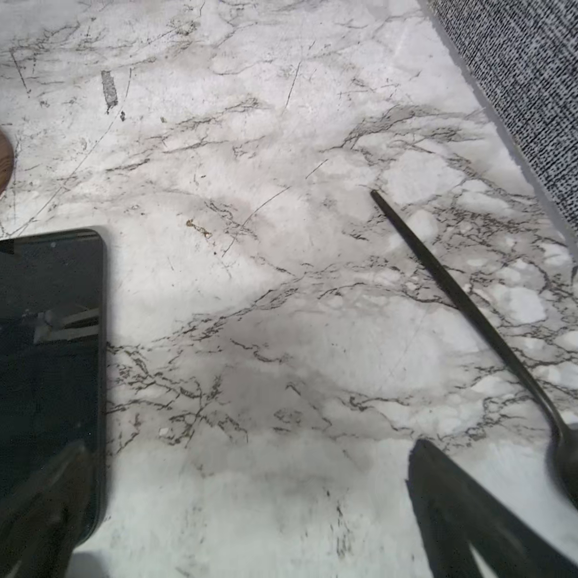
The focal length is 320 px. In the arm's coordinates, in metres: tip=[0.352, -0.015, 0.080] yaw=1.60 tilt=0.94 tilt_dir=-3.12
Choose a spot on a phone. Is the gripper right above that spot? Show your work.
Phone: pixel (31, 386)
Going straight down, the gripper lands at: (241, 458)
Offset right in the picture ≈ -0.103 m
Offset up in the picture ≈ 0.030 m
Picture right, in the arm's axes = (cos(yaw), sin(yaw)) = (cos(1.60), sin(1.60)) = (-0.029, 1.000)
Picture up, in the arm's axes = (-sin(yaw), cos(yaw)) = (-1.000, -0.029)
Move = offset right × picture right + offset up × picture up = -0.103 × (-0.029, 1.000) + 0.030 × (-1.000, -0.029) = (-0.027, -0.104) m
New position = tip + move = (0.352, -0.015) + (-0.027, -0.104) = (0.325, -0.119) m
Distance to move = √((-0.027)² + (-0.104)²) = 0.107 m
Lined up (within 0.02 m)? 0.107 ≥ 0.02, so no
